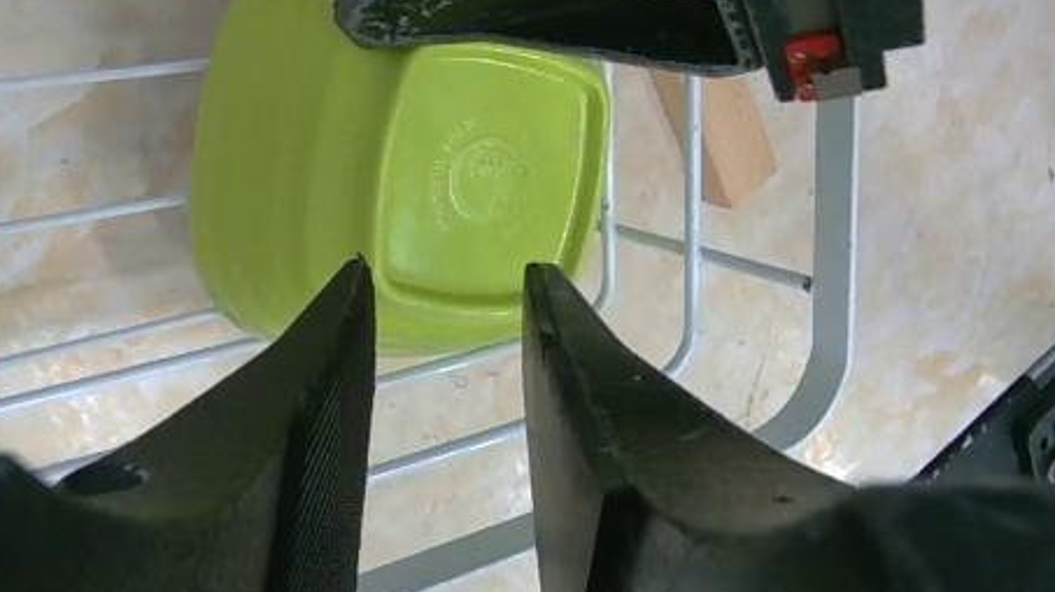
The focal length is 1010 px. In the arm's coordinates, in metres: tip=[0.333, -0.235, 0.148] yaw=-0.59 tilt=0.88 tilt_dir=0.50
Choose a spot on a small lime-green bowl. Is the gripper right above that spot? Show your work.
Small lime-green bowl: pixel (408, 159)
Spot straight below the gripper: (296, 221)
Gap right in the image ~ 0.021 m
Gap up in the image ~ 0.013 m
Image right, in the arm's axes = (cos(yaw), sin(yaw)) = (cos(-0.59), sin(-0.59)) = (0.831, -0.556)
Image up, in the arm's axes = (-sin(yaw), cos(yaw)) = (0.556, 0.831)
Move = gap right * image right + gap up * image up = 0.021 * (0.831, -0.556) + 0.013 * (0.556, 0.831) = (0.025, -0.001) m
Goal = tip + move = (0.333, -0.235) + (0.025, -0.001) = (0.358, -0.236) m
Distance to move = sqrt(0.025**2 + (-0.001)**2) = 0.025 m
Lined up (within 0.02 m)? 0.025 >= 0.02, so no
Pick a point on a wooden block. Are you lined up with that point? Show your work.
Wooden block: pixel (739, 157)
Spot straight below the gripper: (296, 221)
Gap right in the image ~ 0.176 m
Gap up in the image ~ -0.001 m
Image right, in the arm's axes = (cos(yaw), sin(yaw)) = (cos(-0.59), sin(-0.59)) = (0.831, -0.556)
Image up, in the arm's axes = (-sin(yaw), cos(yaw)) = (0.556, 0.831)
Move = gap right * image right + gap up * image up = 0.176 * (0.831, -0.556) + (-0.001) * (0.556, 0.831) = (0.146, -0.099) m
Goal = tip + move = (0.333, -0.235) + (0.146, -0.099) = (0.479, -0.334) m
Distance to move = sqrt(0.146**2 + (-0.099)**2) = 0.176 m
Lined up (within 0.02 m)? 0.176 >= 0.02, so no
